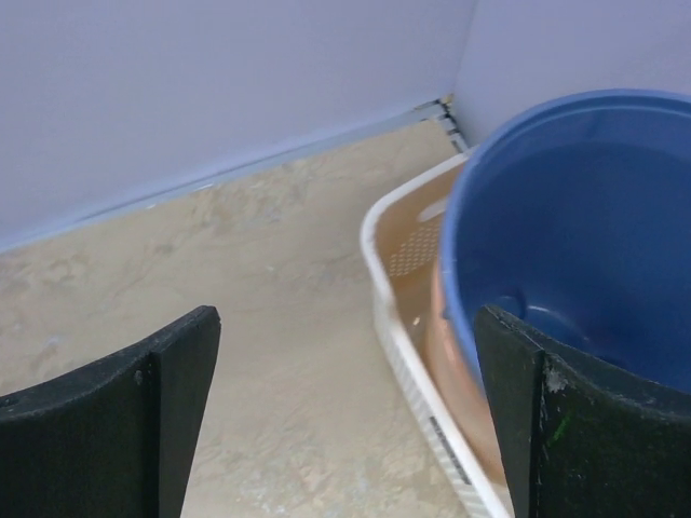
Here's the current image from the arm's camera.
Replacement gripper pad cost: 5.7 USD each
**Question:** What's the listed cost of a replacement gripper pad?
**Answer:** The replacement gripper pad costs 5.7 USD each.

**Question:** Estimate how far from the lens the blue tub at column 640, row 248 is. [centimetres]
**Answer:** 37.3 centimetres.

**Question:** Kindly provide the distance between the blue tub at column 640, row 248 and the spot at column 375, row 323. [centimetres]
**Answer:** 26.2 centimetres.

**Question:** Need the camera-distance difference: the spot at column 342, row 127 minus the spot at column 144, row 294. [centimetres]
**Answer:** 9.9 centimetres.

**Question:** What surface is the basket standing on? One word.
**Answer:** Floor

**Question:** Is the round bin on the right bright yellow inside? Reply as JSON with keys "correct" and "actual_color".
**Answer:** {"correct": false, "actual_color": "blue"}

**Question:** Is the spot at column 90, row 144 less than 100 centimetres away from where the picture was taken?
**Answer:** Yes.

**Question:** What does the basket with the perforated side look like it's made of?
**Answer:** It looks like it's made of plastic.

